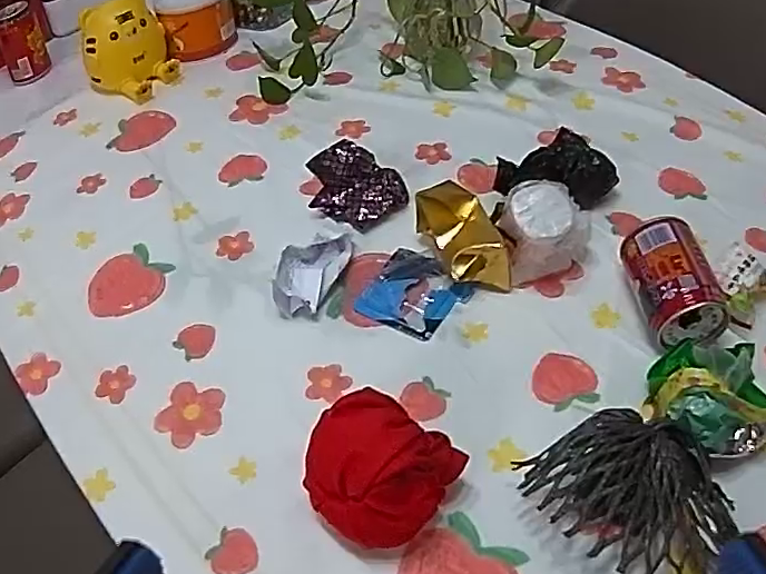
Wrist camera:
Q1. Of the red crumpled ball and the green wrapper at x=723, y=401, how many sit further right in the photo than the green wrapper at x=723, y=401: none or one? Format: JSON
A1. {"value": "none"}

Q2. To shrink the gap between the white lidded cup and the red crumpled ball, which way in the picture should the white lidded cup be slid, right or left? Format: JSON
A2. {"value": "left"}

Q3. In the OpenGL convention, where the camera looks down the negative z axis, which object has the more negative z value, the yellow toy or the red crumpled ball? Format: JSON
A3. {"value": "the yellow toy"}

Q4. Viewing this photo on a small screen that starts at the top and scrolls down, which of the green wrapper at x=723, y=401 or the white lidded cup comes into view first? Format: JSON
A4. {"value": "the white lidded cup"}

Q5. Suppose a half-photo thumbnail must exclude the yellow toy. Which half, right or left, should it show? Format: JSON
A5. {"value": "right"}

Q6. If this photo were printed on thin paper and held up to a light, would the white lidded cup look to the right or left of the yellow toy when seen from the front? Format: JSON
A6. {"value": "right"}

